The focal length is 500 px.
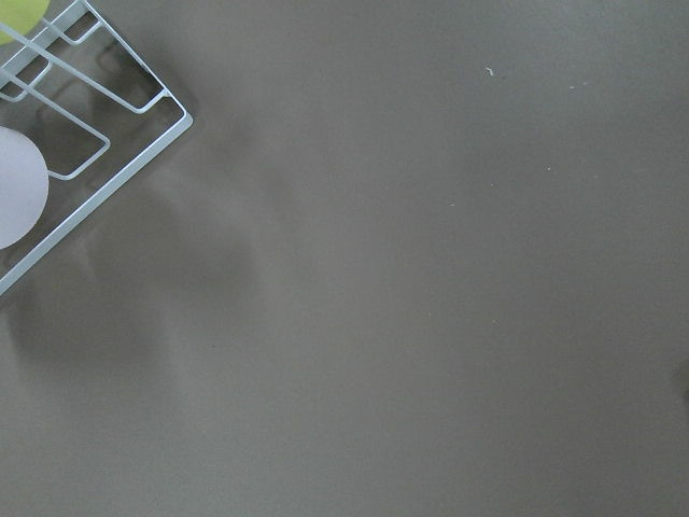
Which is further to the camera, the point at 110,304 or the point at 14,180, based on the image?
the point at 110,304

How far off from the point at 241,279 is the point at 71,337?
135 millimetres

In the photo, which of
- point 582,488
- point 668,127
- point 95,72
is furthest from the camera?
point 95,72

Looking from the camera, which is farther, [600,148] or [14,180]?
[600,148]

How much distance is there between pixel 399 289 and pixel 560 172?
0.473ft

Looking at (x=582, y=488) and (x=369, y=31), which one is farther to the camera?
(x=369, y=31)

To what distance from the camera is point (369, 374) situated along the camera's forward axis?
1.169ft

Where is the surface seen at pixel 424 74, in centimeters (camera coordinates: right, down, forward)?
(6.0, -14.1, 37.9)

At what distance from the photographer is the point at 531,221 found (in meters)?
0.362

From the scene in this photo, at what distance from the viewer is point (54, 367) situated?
37.1cm

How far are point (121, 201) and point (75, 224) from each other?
3.8 cm

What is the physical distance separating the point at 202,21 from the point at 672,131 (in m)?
0.364

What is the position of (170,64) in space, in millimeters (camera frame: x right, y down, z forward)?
(-137, -155, 393)

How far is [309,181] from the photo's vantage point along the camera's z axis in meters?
0.375

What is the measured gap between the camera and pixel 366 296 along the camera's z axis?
0.363m

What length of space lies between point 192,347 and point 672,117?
38.9 centimetres

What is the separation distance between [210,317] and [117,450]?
116 mm

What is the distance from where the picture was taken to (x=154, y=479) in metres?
0.357

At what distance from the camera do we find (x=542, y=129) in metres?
0.369

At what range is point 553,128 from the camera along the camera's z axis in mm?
368

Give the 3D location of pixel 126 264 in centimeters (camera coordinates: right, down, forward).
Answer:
(-16.4, 0.2, 37.7)

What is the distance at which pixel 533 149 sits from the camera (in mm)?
367

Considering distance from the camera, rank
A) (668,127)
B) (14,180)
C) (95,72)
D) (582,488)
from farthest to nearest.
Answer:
1. (95,72)
2. (668,127)
3. (582,488)
4. (14,180)
